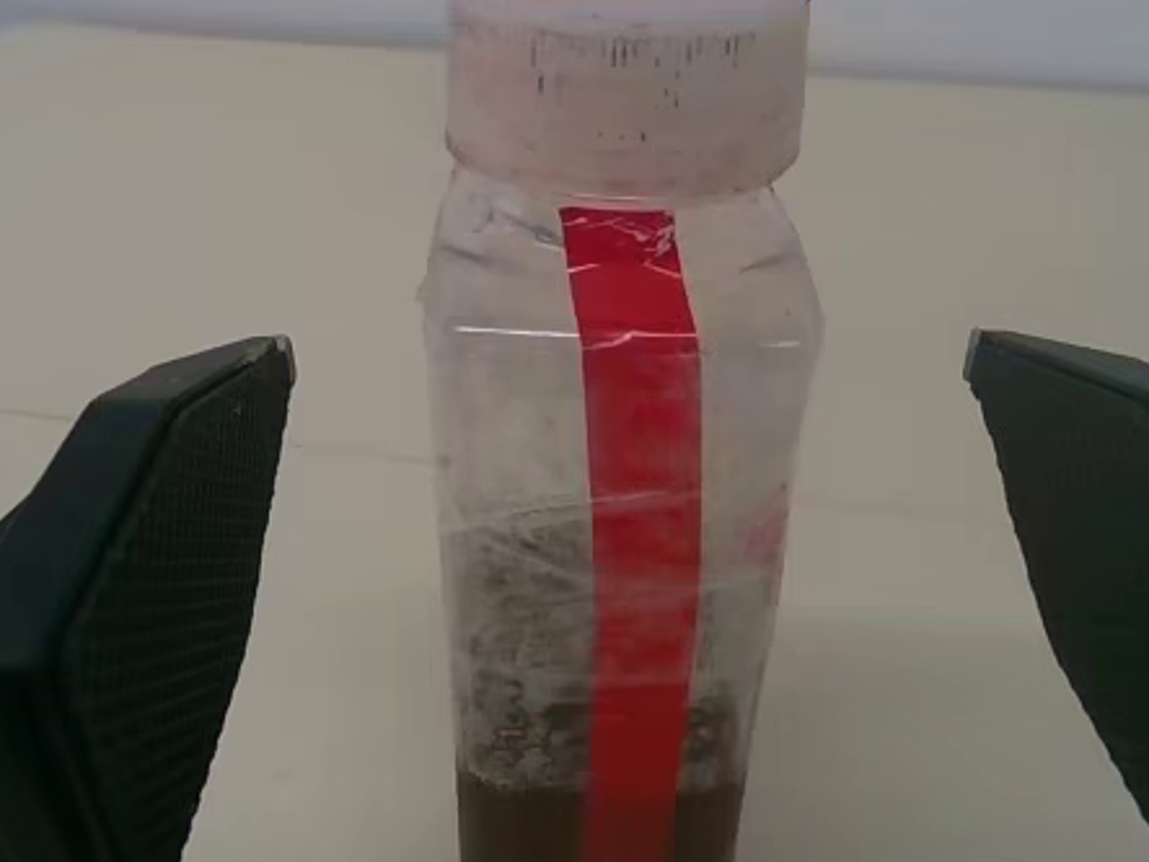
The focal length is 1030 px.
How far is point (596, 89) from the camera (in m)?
0.084
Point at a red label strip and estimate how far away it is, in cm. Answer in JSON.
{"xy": [640, 350], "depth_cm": 9.4}
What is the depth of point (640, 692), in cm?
11.7
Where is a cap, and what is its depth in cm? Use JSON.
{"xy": [622, 73], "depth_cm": 8.4}
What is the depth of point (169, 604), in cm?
6.9
